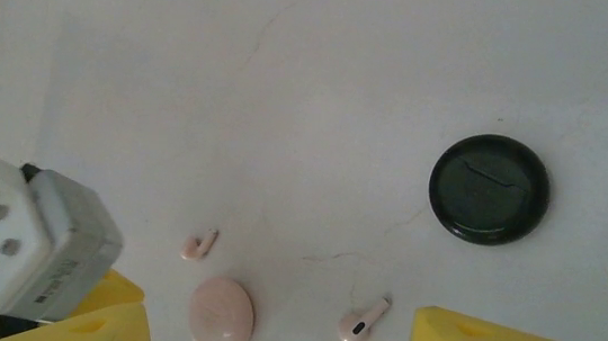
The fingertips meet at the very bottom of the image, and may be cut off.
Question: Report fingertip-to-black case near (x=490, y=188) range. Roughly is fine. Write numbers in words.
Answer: one hundred thirty-three millimetres

